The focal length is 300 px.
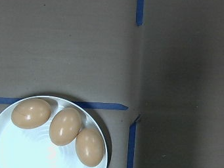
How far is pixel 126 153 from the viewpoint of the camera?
1.502ft

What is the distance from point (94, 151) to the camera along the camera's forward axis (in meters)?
0.423

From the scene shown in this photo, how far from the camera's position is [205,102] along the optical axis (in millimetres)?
443

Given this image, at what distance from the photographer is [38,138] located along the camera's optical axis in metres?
0.460

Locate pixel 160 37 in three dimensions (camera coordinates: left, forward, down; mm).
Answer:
(-69, 438, -66)

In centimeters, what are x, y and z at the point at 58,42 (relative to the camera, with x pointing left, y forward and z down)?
(7.6, 44.8, -5.9)

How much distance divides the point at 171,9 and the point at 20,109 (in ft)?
0.826

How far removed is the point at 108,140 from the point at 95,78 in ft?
0.314

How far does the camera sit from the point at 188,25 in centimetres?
43.4

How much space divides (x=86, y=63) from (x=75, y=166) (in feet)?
0.523

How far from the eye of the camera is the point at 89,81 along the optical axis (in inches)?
17.75

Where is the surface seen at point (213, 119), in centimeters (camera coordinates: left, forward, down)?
(-15.0, 44.5, 5.3)

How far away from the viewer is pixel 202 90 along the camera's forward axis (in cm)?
44.1

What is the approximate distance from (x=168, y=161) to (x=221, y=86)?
0.449 feet

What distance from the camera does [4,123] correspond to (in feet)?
1.494

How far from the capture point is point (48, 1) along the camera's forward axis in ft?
1.454

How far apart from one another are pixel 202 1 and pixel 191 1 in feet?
0.048

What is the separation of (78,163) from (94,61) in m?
0.158
